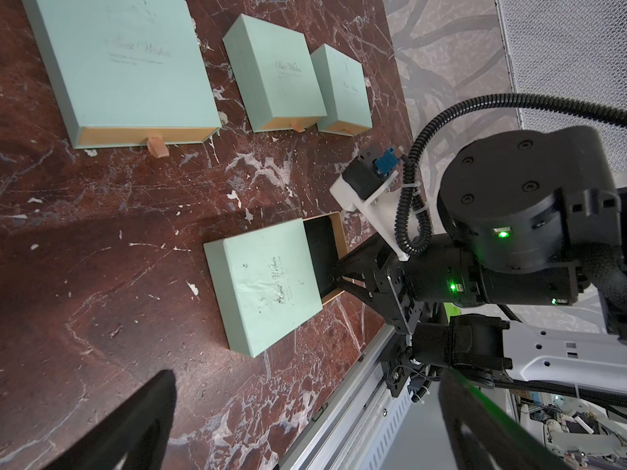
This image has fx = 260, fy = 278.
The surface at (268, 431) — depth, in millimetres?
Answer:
249
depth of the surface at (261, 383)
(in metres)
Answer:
0.251
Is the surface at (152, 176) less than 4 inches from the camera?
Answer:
no
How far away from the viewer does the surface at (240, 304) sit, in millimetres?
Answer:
202
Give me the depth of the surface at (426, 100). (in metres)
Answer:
0.651
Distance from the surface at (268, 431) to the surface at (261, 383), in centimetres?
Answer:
4.2
